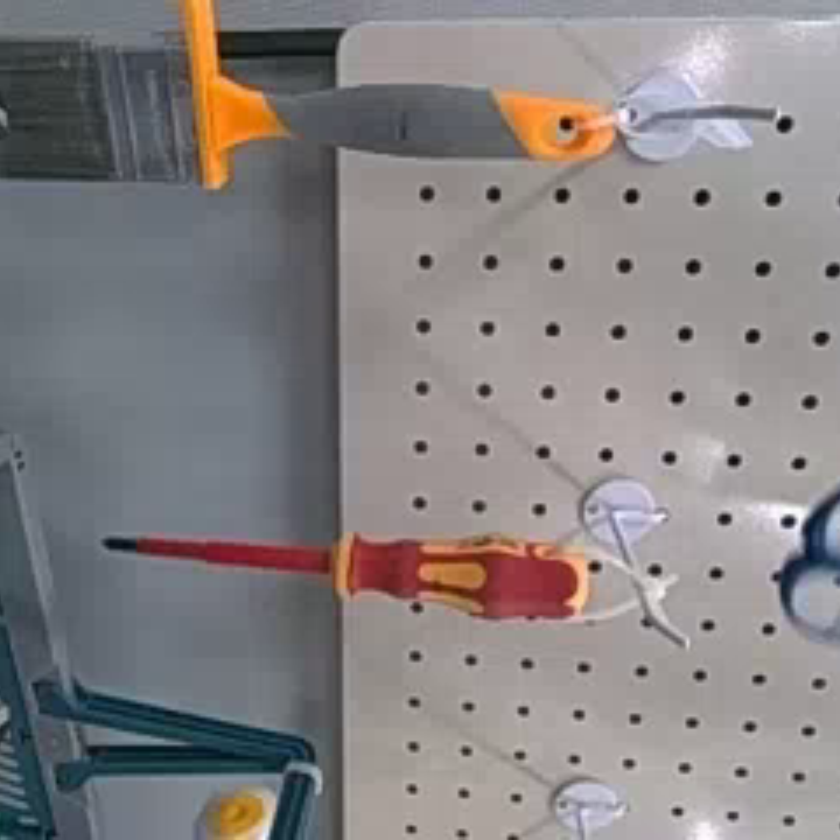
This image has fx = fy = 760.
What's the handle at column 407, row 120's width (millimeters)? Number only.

22

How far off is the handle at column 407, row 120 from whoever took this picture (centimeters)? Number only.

25.6

